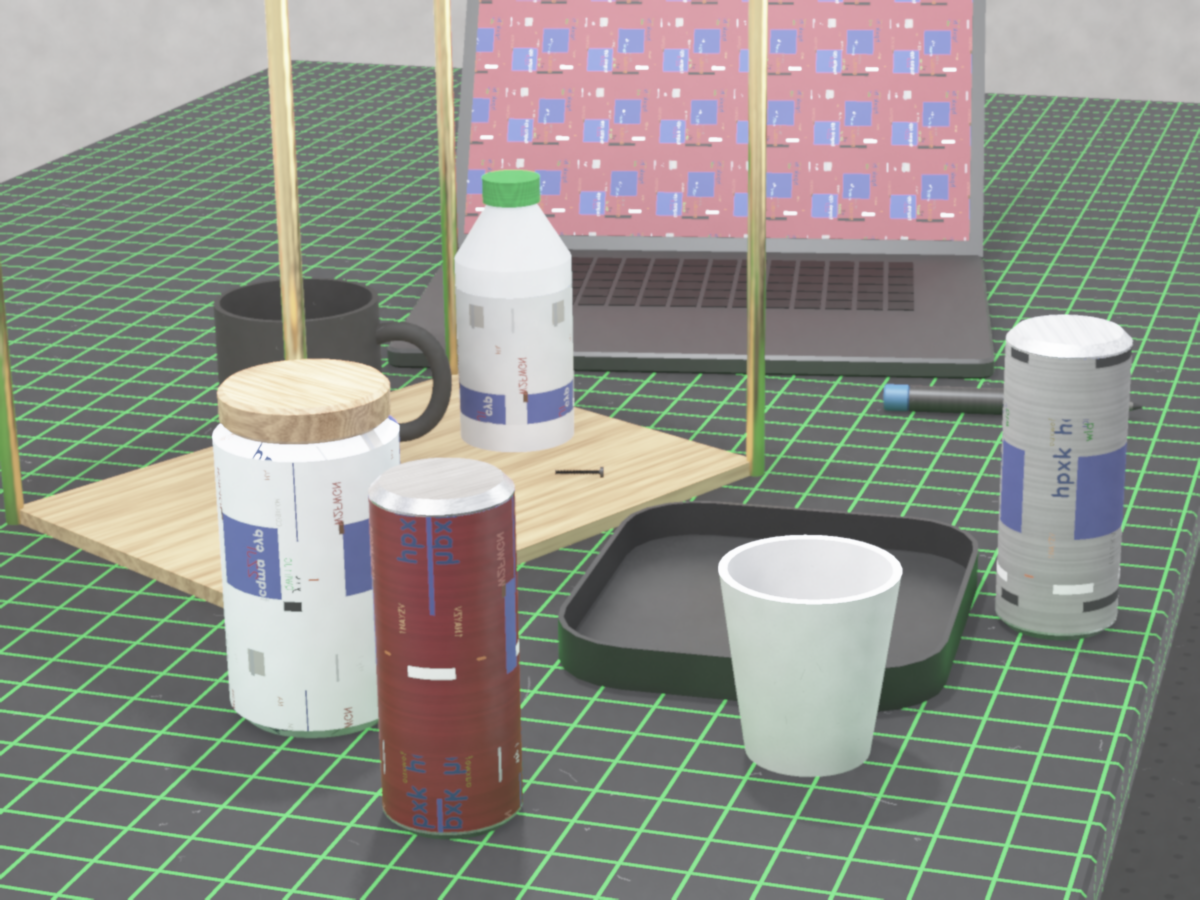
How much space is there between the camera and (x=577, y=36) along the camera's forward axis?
175.2cm

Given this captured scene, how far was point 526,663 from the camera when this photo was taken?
1.100 m

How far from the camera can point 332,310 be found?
4.352 ft

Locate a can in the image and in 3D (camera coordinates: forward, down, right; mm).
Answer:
[447, 646], at (920, 70, -55)

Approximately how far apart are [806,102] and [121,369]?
1.661ft

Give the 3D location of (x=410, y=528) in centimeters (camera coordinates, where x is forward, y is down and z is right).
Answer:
(90.7, 2.8, -6.7)

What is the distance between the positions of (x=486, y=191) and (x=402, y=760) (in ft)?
1.471

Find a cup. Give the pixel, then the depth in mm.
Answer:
(809, 648), 968 mm

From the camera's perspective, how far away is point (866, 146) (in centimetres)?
171.1

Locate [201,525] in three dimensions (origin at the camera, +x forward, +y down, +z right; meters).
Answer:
(1.243, 0.037, -0.193)

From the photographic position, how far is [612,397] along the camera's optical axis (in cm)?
144.8

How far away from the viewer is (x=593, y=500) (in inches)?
49.93

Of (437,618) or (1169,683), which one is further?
(1169,683)

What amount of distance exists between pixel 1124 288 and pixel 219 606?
72.3 centimetres

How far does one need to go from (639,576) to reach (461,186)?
0.607m

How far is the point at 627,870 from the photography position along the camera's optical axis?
92.5 cm

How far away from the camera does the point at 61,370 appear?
1.511 m

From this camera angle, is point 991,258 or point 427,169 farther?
point 427,169

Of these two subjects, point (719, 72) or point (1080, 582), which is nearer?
point (1080, 582)
